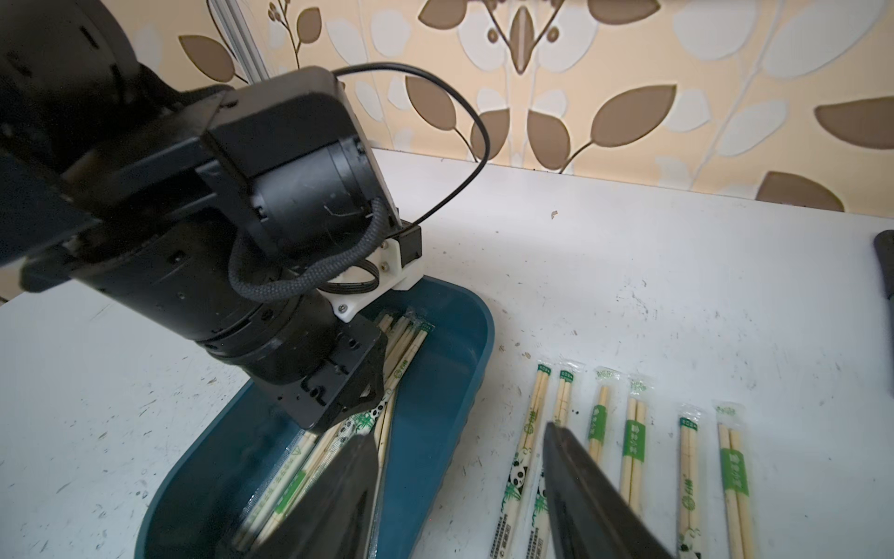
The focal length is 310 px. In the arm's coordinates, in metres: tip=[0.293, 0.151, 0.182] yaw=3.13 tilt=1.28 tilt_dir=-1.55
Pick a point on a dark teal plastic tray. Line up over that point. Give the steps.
Dark teal plastic tray: at (203, 494)
Going straight down, the gripper lands at: (482, 550)
Gap right in the image ≈ -0.195 m
Gap up in the image ≈ 0.025 m
Image right, in the arm's axes = (cos(yaw), sin(yaw)) = (cos(3.13), sin(3.13)) = (-1.000, 0.012)
Image up, in the arm's axes = (-sin(yaw), cos(yaw)) = (-0.012, -1.000)
Move = gap right × image right + gap up × image up = -0.195 × (-1.000, 0.012) + 0.025 × (-0.012, -1.000) = (0.195, -0.027) m
New position = tip + move = (0.293, 0.151) + (0.195, -0.027) = (0.488, 0.124) m
Length of the move = √(0.195² + (-0.027)²) = 0.197 m
Lined up to begin with (within 0.02 m)? 0.197 ≥ 0.02, so no
